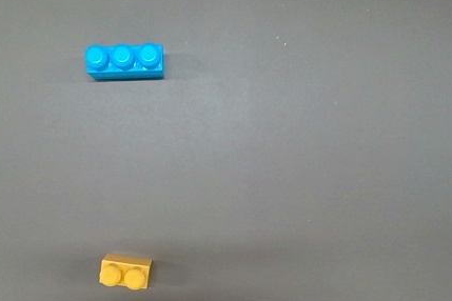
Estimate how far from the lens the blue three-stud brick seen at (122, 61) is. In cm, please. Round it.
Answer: 49
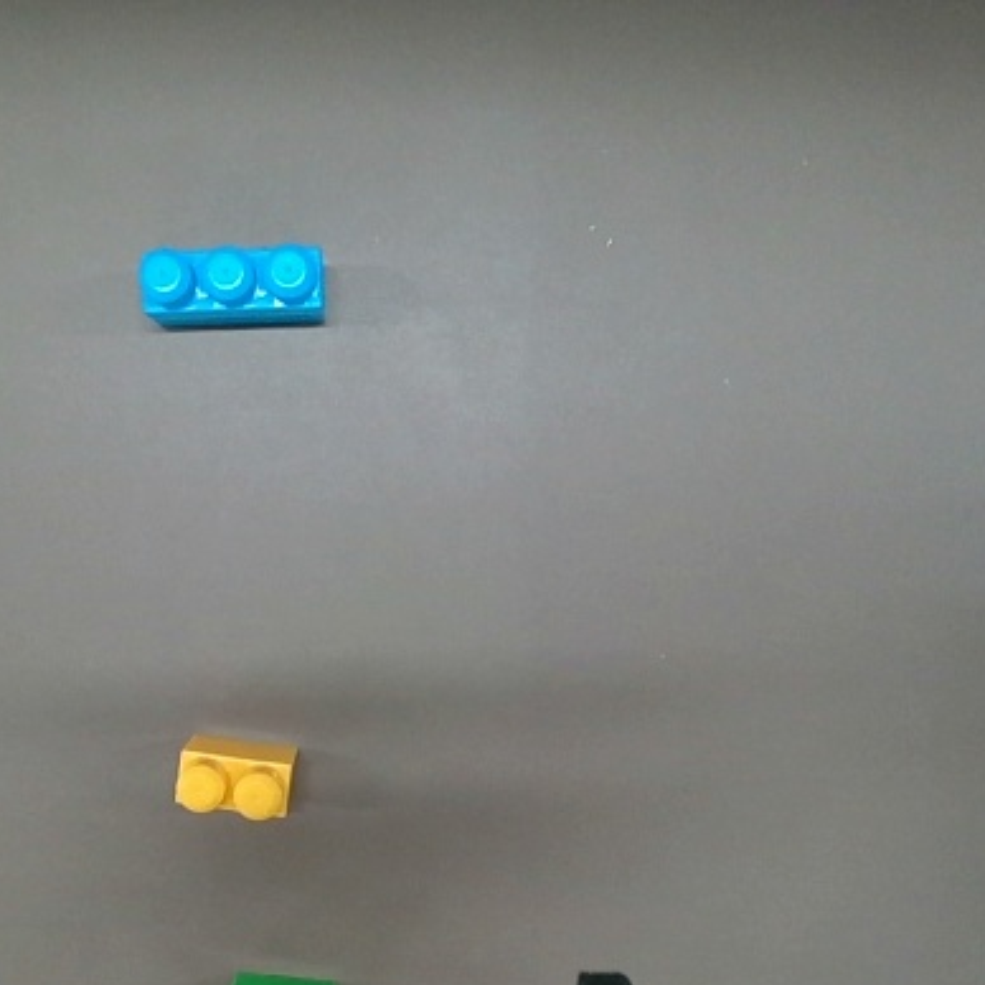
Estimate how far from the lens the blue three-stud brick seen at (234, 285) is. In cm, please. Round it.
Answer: 51
